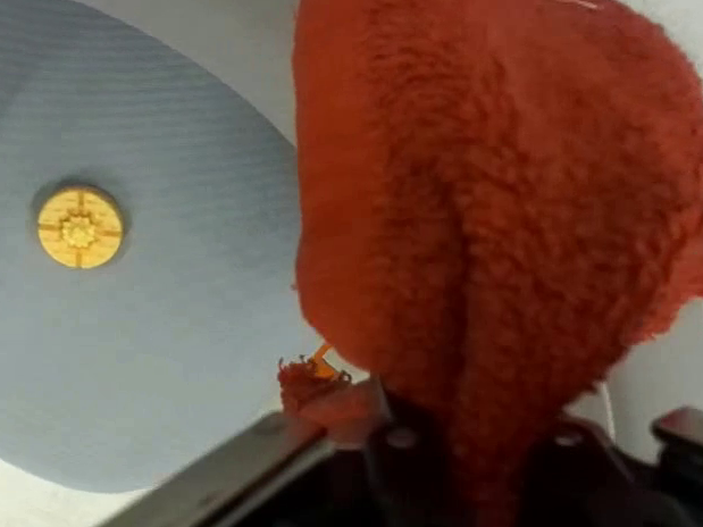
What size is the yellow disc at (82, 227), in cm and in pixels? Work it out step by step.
Real span ≈ 7.2 cm
Edge pixels: (38, 227), (123, 227)
Span in pixels = 123 - 38 = 85 px
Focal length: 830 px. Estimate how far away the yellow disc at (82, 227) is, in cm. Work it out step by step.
Depth = focal length · real span / span in pixels = 830 · 7.2 / 85 = 70.3 cm
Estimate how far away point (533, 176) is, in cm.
13.6
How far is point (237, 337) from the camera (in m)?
0.781
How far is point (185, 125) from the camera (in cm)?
70.4
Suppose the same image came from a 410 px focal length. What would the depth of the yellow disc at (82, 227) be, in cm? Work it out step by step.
Depth = focal length · real span / span in pixels = 410 · 7.2 / 85 = 34.7 cm
